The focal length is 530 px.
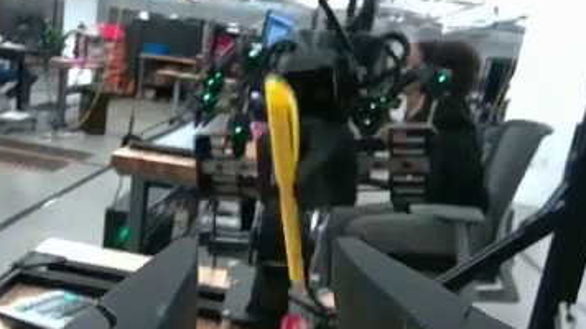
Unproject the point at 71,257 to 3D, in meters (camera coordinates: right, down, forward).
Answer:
(-0.362, 0.152, 0.831)

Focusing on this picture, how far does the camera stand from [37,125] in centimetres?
562.8

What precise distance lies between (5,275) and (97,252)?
17.2 centimetres

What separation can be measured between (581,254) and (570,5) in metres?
4.406

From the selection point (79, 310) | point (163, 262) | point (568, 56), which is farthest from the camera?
point (568, 56)

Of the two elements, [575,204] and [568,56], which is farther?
[568,56]

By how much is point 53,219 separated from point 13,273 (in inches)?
114.44

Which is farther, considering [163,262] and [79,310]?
[79,310]

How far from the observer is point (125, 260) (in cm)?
86.7

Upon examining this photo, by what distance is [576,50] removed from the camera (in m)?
4.454

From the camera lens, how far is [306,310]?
2.467 feet

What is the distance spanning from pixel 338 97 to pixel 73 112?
576.7 centimetres

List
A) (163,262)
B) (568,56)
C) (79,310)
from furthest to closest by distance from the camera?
(568,56), (79,310), (163,262)

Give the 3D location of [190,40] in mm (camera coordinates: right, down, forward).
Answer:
(-1063, -1275, 5394)

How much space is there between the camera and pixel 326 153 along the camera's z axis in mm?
428

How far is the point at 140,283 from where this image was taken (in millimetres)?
79

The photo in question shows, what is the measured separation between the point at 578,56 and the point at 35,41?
16.409 feet

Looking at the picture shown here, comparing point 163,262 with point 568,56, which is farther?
point 568,56

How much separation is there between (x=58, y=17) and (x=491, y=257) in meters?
5.517

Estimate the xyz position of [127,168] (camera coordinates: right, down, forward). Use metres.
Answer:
(-0.579, 0.014, 1.807)

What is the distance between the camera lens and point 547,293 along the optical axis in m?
0.733

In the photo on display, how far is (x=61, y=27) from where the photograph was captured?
17.344 feet

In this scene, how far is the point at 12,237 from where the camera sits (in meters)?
3.001
